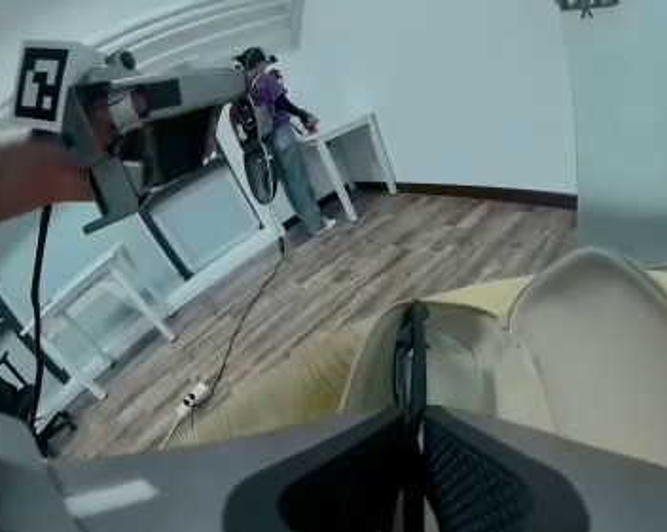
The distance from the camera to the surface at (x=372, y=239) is 197 centimeters.
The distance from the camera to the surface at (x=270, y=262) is 247 centimeters.
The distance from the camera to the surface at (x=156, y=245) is 268 centimeters.
